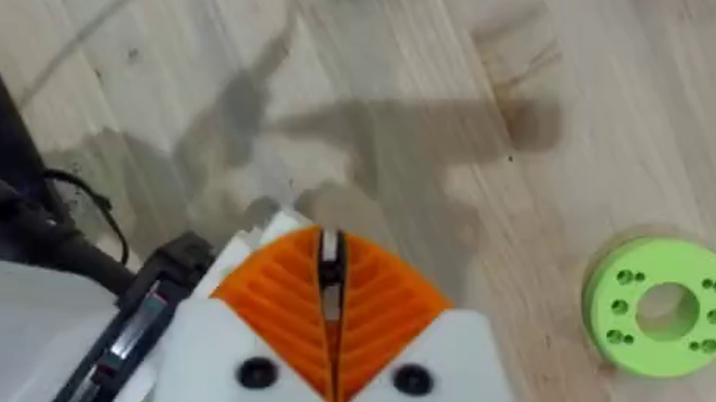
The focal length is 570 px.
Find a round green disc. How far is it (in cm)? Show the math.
Pixel: (665, 344)
Endpoints: (662, 238), (662, 376)
Apparent size = 376 - 238 = 138 px
Real size ~ 8.8 cm
Distance from the camera = focal length * real size / apparent size = 570 * 8.8 / 138 = 36.3 cm
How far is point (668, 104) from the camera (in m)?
0.353
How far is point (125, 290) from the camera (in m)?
0.194
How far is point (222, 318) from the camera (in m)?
0.131
